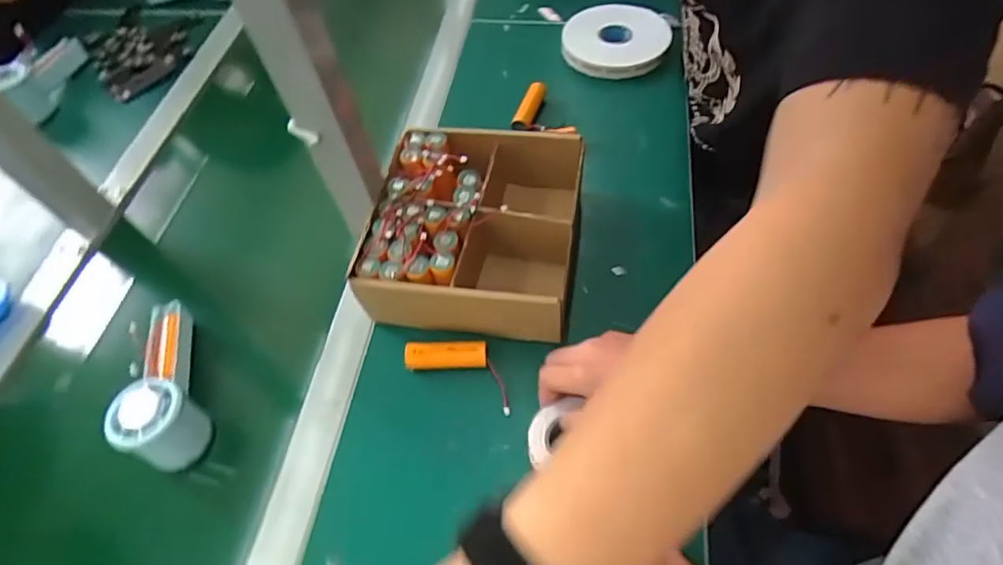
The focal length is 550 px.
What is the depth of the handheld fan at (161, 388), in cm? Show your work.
Edge pixels: (171, 301), (171, 473)
Actual span ~ 14.9 cm
Span in the image = 473 - 301 = 172 px
Depth = focal length * actual span / span in the image = 550 * 14.9 / 172 = 47.6 cm
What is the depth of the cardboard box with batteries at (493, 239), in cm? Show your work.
Edge pixels: (358, 242), (576, 240)
Actual span ~ 20.8 cm
Span in the image = sqrt((576 - 358)**2 + (242 - 240)**2) = 218 px
Depth = focal length * actual span / span in the image = 550 * 20.8 / 218 = 52.5 cm
